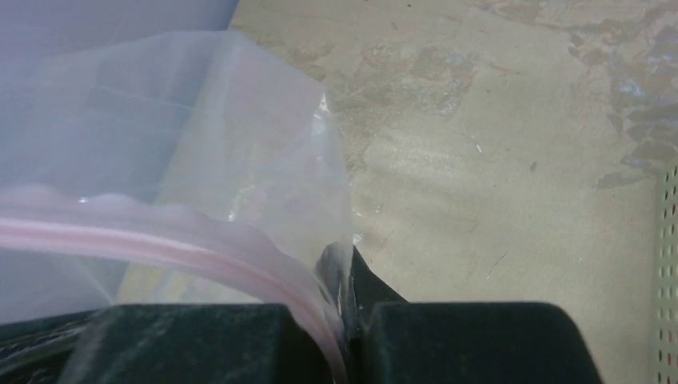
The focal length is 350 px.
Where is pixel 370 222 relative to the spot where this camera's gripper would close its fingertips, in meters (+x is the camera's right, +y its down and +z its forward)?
(0.029, 0.002, 0.226)

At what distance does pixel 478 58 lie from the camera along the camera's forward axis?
0.373 m

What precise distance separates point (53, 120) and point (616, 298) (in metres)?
0.607

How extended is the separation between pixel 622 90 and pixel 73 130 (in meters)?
0.597

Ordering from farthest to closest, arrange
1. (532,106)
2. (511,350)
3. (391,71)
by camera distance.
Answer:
1. (391,71)
2. (532,106)
3. (511,350)

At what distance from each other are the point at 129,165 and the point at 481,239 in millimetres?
436

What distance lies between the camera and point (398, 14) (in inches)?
16.82

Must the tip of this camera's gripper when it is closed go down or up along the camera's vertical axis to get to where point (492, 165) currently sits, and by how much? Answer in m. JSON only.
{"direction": "up", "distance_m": 0.057}

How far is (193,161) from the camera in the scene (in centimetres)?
46.0

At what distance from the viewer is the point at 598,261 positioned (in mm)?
289

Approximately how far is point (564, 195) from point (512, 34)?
182 mm

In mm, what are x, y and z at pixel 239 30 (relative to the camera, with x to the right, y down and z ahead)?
(-164, -257, 532)

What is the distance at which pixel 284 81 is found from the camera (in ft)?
1.539

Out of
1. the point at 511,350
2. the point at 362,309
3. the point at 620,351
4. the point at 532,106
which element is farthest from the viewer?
the point at 532,106

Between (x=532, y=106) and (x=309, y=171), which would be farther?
(x=309, y=171)

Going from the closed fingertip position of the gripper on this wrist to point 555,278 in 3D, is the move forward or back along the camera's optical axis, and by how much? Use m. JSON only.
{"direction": "forward", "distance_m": 0.149}

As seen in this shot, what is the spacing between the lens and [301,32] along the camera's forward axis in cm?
48.1

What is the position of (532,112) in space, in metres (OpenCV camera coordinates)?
(0.183, -0.083, 0.339)

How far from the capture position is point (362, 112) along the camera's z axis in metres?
0.412

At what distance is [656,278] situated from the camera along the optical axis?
0.264 meters

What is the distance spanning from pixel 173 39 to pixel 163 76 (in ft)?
0.206

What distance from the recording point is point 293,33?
1.598 feet

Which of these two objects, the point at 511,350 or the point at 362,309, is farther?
the point at 362,309

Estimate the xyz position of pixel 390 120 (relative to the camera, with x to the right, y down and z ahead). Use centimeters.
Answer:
(5.1, -8.7, 39.5)

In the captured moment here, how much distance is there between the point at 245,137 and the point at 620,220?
0.410 meters

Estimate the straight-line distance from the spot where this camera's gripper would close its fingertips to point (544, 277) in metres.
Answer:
0.237

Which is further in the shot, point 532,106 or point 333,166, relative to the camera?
point 333,166
